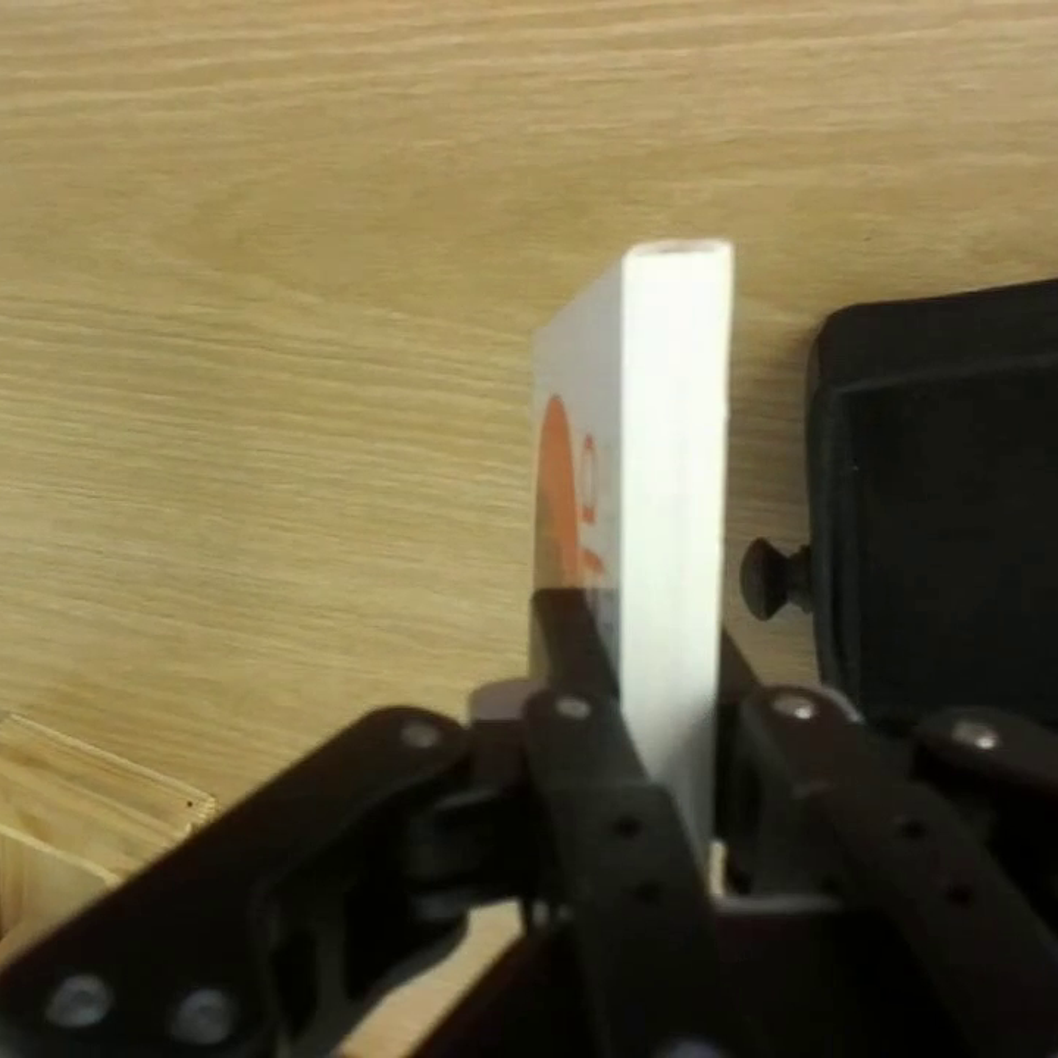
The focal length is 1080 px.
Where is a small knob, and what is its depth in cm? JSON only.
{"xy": [776, 579], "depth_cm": 32.9}
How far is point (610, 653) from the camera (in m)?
0.15
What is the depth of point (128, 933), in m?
0.09
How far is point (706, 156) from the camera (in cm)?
30.1
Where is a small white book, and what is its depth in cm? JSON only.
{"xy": [673, 485], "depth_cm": 13.6}
